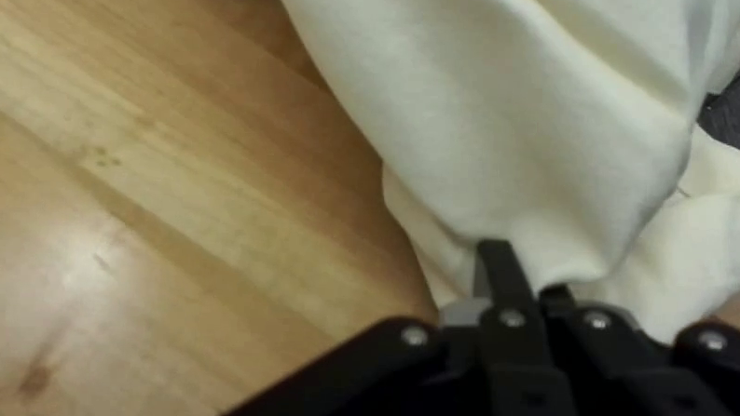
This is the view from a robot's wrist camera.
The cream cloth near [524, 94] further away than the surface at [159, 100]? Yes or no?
no
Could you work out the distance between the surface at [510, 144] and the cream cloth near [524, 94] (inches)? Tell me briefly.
Approximately 0.5in.
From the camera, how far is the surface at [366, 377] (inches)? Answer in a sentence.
That's 4.2in.
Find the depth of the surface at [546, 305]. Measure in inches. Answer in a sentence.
I'd say 5.4in.
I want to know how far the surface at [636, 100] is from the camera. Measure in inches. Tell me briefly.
6.1in from the camera.
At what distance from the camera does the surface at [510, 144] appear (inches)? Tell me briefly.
Roughly 6.3in.
